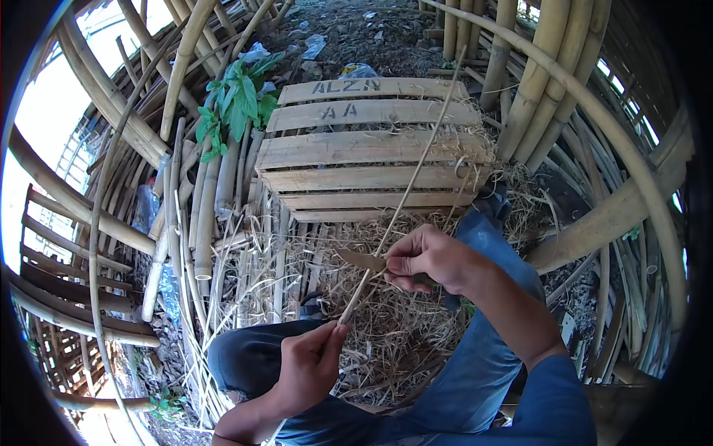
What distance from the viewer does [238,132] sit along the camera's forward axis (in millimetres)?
886

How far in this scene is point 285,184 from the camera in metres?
0.60

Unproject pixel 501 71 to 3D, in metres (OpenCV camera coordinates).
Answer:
(0.787, -0.750, 0.834)

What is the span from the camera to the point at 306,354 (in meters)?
0.21

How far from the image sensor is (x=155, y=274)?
0.82 meters

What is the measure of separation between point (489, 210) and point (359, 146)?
1.530ft

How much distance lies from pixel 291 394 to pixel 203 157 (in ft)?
3.58

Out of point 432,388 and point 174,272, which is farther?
point 174,272

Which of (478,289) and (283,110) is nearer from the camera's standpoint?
(478,289)

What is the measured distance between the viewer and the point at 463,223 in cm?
65.6

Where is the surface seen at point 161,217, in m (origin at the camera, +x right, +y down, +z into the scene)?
(-0.939, 0.018, 0.833)

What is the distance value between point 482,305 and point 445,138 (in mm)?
398

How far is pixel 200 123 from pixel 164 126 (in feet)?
0.72

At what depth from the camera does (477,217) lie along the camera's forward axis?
60.3 cm

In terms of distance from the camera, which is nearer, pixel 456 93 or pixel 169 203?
pixel 456 93

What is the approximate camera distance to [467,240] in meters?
0.56

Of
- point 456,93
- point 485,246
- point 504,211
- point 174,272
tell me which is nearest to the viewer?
point 485,246

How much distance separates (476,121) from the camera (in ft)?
1.69

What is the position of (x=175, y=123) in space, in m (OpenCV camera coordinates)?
(-1.131, -0.580, 1.052)

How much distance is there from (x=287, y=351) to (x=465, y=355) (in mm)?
313

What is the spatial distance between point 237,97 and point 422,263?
96.9 centimetres

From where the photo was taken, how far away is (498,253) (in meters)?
0.41

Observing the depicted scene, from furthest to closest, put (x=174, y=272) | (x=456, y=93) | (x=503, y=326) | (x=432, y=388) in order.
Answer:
(x=174, y=272) > (x=456, y=93) > (x=432, y=388) > (x=503, y=326)
